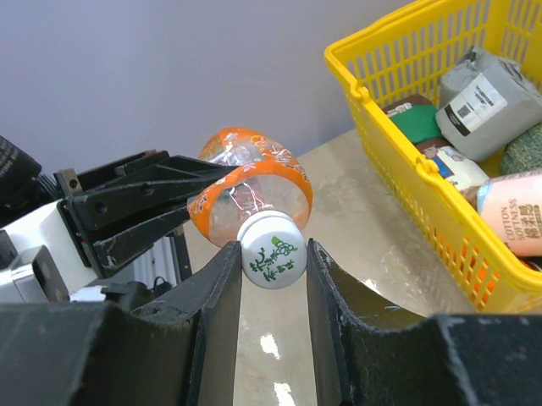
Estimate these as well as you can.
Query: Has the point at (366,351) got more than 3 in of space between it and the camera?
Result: No
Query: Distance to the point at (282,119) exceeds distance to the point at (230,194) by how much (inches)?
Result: 20.9 in
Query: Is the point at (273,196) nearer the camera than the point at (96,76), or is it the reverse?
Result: The point at (273,196)
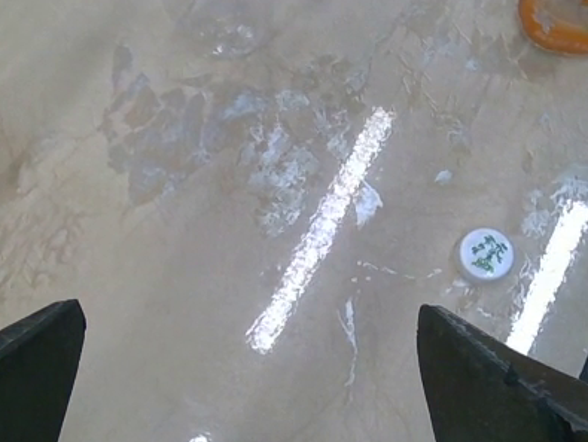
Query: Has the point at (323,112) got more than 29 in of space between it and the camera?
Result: No
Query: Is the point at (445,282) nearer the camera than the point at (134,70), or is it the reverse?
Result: The point at (445,282)
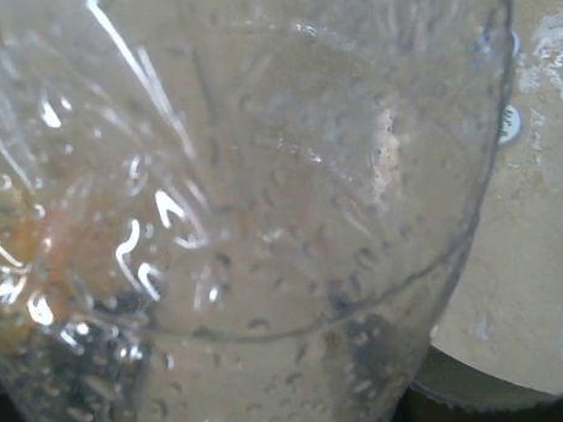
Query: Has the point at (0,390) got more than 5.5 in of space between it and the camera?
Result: No
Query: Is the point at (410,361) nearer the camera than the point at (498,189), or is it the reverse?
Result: The point at (410,361)
